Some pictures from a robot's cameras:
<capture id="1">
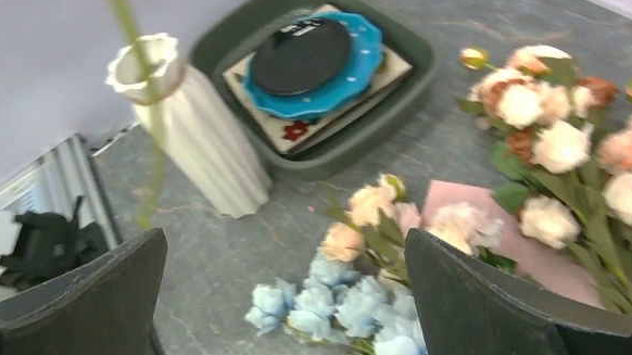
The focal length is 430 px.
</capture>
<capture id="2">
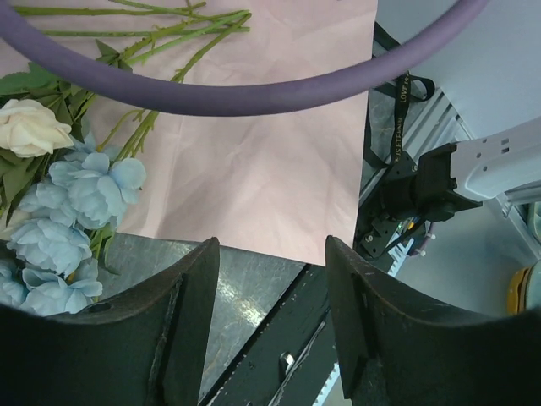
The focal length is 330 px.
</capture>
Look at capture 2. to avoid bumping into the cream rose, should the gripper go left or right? Right
